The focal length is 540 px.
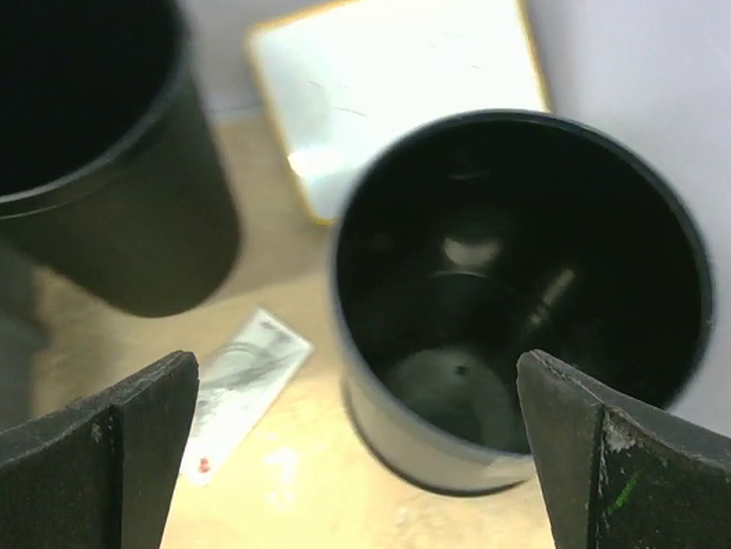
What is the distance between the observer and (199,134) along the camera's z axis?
0.418 m

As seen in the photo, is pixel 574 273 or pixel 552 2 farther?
pixel 552 2

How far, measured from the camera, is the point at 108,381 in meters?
0.548

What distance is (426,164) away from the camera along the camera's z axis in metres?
0.365

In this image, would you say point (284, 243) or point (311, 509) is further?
point (284, 243)

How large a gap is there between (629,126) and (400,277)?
272 mm

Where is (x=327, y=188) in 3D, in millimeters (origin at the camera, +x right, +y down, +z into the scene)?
(-40, -91, 581)

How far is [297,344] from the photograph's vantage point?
55.7cm

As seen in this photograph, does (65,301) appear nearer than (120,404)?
No

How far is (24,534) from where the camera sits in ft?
0.236

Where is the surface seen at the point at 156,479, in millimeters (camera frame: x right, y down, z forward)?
(-47, 46, 118)

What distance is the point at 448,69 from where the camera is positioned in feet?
1.944

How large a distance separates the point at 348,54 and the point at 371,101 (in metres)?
0.052

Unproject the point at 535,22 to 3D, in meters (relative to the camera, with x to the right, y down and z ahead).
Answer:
(0.198, -0.292, 0.643)

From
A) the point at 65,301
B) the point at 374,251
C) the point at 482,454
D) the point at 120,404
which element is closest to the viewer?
the point at 120,404

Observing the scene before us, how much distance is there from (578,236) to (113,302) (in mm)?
432

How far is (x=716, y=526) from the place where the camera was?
0.066 meters

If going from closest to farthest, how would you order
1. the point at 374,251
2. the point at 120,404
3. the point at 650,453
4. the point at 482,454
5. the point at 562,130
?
the point at 650,453 → the point at 120,404 → the point at 482,454 → the point at 562,130 → the point at 374,251

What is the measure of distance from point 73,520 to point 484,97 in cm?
59.6

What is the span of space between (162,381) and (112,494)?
3.0 cm

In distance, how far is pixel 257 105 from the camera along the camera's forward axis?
684mm

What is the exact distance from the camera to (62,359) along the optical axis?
558mm

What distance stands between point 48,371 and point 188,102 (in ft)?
1.147
